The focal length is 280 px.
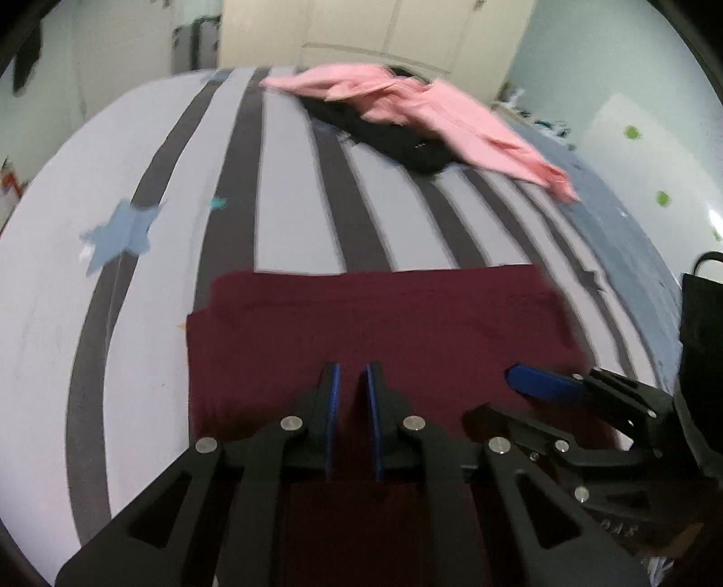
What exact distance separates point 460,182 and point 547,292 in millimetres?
186

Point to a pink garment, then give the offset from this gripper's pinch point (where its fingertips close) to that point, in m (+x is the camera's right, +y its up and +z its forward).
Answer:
(429, 113), offset (0.109, 0.299, 0.203)

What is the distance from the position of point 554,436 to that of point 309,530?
11.3 centimetres

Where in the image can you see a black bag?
(702,316)

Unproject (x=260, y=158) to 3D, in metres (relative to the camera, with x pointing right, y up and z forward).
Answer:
(-0.100, 0.144, 0.257)

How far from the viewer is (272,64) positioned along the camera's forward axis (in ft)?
2.906

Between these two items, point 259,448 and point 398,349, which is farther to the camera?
point 398,349

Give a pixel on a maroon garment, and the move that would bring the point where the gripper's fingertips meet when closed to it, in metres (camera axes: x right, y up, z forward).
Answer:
[383,316], offset (0.017, 0.022, 0.031)

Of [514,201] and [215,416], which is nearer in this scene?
[215,416]

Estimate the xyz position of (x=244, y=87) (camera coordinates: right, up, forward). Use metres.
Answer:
(-0.215, 0.403, 0.398)

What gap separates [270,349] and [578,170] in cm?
112.2

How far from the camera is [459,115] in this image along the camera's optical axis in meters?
0.417

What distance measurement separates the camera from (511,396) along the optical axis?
0.147 metres

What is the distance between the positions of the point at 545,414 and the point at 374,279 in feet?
0.492

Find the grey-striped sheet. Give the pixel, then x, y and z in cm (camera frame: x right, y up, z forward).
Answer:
(289, 203), at (-5.6, 7.7, 22.4)

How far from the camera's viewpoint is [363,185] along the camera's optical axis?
0.263 m

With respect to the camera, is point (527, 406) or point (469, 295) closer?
point (527, 406)

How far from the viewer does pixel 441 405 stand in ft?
0.449

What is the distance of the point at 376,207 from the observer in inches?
9.64

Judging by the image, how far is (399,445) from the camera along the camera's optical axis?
0.071m

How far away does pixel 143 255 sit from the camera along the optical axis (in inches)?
6.42
